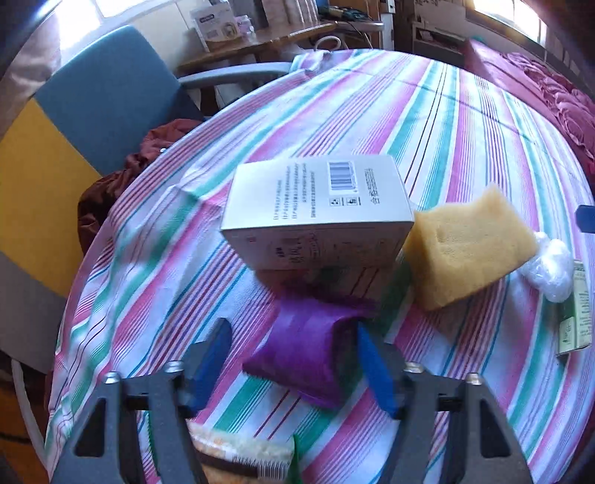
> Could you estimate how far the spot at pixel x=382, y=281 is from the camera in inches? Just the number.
5.3
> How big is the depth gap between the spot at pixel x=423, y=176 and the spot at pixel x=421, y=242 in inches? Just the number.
2.3
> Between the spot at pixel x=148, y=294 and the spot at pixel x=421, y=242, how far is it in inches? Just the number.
7.8
